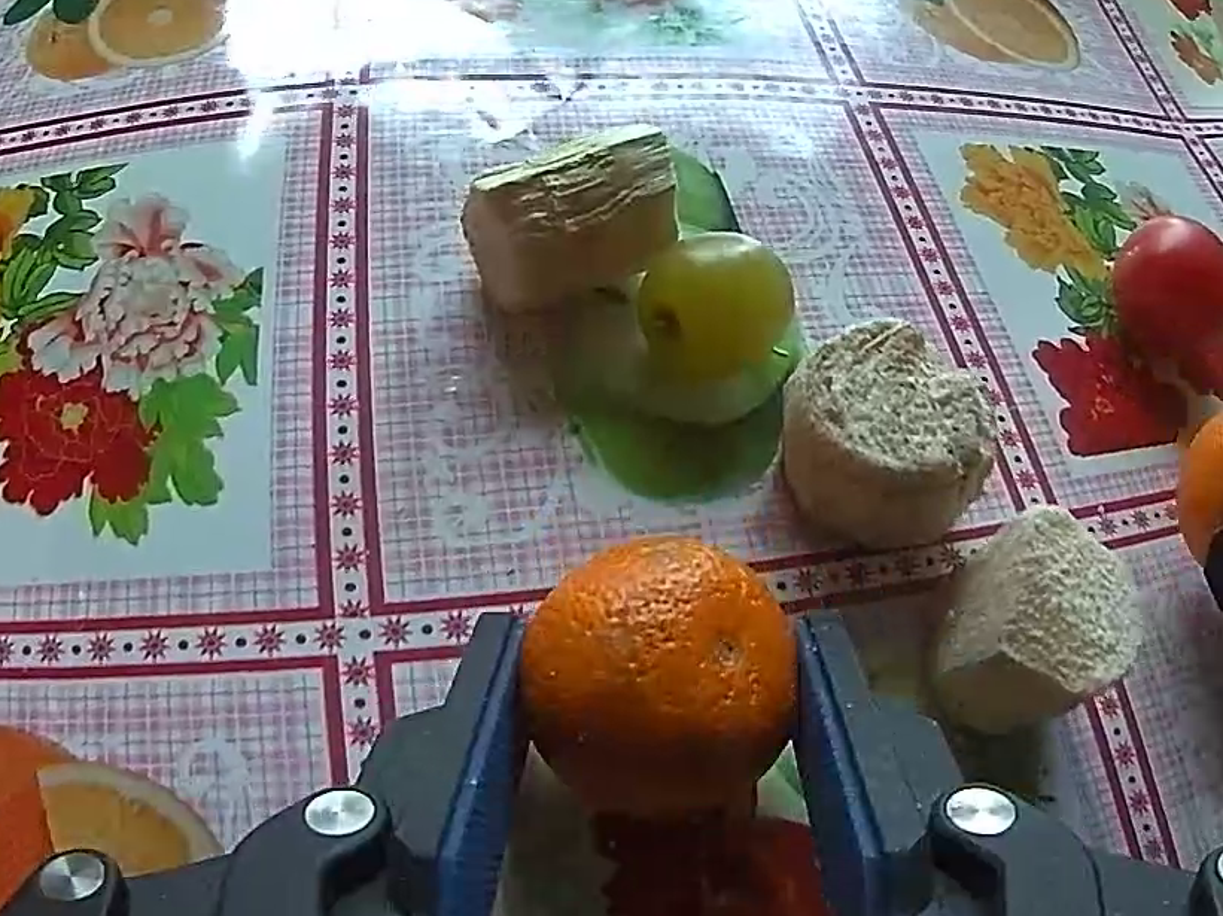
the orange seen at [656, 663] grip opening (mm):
33
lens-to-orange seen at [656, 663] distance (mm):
101
